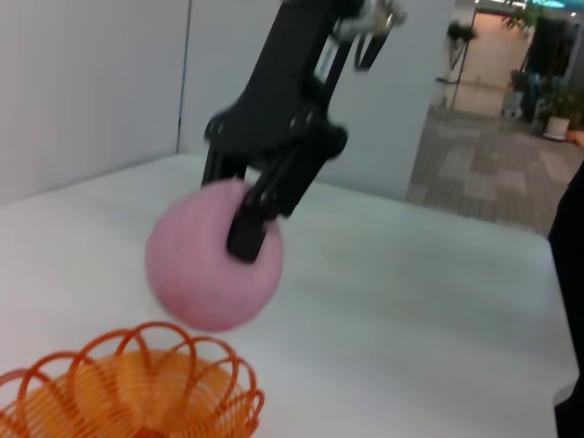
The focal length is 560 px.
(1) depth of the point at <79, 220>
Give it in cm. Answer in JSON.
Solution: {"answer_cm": 63.1}
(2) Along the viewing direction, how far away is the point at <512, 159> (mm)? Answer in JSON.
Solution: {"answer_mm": 3924}
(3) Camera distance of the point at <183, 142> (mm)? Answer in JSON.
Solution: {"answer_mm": 979}
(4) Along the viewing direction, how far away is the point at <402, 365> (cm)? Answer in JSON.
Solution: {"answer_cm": 44.9}
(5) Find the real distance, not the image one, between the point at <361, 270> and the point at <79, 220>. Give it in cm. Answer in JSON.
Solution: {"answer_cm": 31.8}
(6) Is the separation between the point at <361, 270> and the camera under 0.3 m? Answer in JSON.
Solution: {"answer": false}
